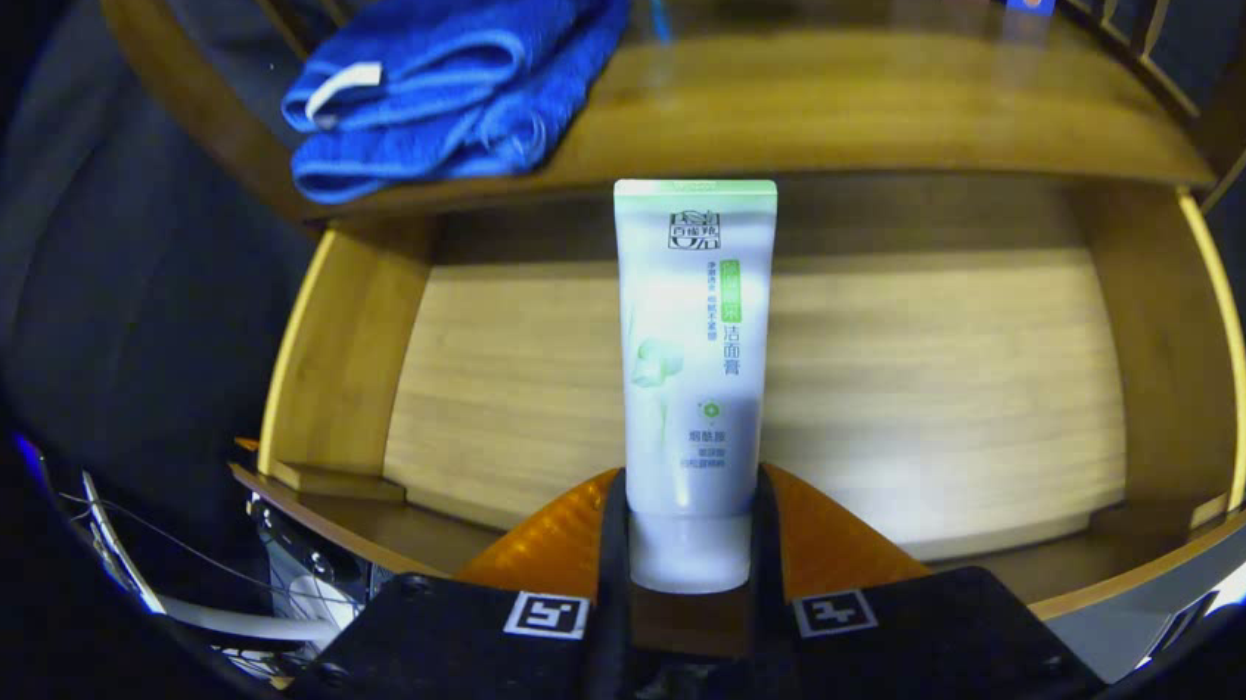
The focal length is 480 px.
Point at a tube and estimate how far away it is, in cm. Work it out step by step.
Position in the image: (695, 352)
Endpoints: (624, 388), (764, 388)
Size in the image = 764 − 624 = 140 px
Actual size ≈ 3.4 cm
Distance = focal length × actual size / size in the image = 480 × 3.4 / 140 = 11.7 cm
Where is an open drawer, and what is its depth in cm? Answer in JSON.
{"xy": [965, 382], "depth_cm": 23.1}
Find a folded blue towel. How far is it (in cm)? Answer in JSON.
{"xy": [456, 87], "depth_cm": 18.3}
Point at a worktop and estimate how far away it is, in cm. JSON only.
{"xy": [861, 102], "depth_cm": 18.9}
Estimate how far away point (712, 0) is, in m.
0.266
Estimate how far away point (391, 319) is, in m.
0.295
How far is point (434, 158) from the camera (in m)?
0.190
